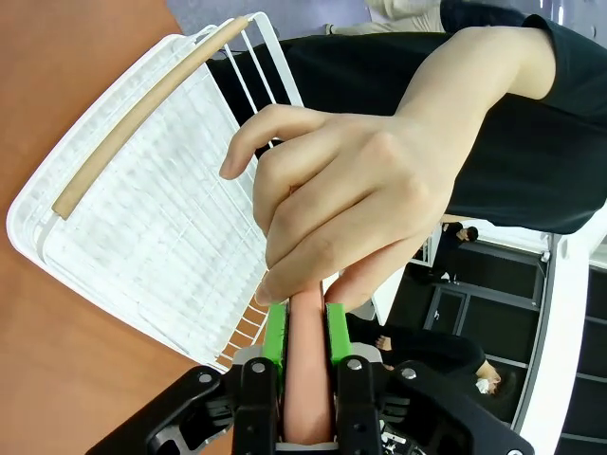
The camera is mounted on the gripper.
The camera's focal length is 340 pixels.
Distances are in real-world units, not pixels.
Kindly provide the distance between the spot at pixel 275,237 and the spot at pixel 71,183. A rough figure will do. About 14 cm.
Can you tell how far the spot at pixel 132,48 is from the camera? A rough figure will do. About 32 cm.
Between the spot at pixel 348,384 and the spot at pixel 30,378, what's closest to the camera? The spot at pixel 348,384.
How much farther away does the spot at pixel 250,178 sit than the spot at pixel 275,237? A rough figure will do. About 39 cm.
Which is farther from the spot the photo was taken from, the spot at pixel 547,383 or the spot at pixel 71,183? The spot at pixel 547,383.
